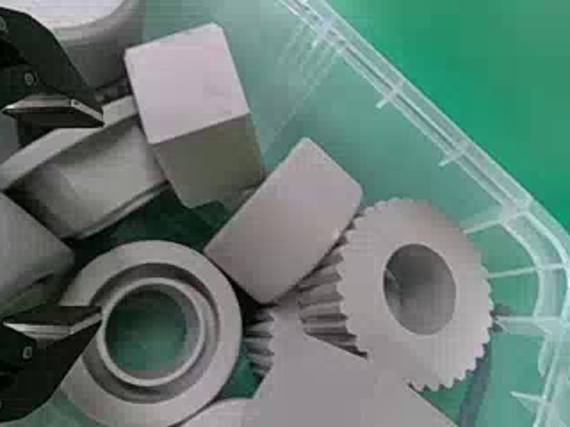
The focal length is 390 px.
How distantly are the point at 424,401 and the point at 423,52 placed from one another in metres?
0.401

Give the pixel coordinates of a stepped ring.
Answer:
(223,324)

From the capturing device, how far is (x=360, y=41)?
199 millimetres

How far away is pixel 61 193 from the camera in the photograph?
186 millimetres

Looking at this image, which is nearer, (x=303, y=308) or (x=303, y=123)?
(x=303, y=308)

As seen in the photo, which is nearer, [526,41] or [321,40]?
[321,40]

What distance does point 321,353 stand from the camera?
0.565 feet

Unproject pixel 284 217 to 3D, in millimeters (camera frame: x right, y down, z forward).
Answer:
(-1, 2, 206)

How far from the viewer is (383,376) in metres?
0.151

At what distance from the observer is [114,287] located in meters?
0.212

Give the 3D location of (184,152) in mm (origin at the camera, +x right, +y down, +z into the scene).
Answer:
(-49, -30, 184)

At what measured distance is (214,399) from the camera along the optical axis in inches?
8.27

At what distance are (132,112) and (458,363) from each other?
21.5 centimetres

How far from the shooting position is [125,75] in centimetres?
23.1

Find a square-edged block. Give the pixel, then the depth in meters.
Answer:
[196, 88], 0.179 meters

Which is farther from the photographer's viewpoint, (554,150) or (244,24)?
(554,150)

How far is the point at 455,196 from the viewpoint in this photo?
229 mm

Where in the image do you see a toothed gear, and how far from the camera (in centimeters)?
(465, 312), 22.1 centimeters

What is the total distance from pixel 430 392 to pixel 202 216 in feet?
0.608

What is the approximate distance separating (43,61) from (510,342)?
25.0 centimetres

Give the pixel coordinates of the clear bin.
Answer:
(504, 209)
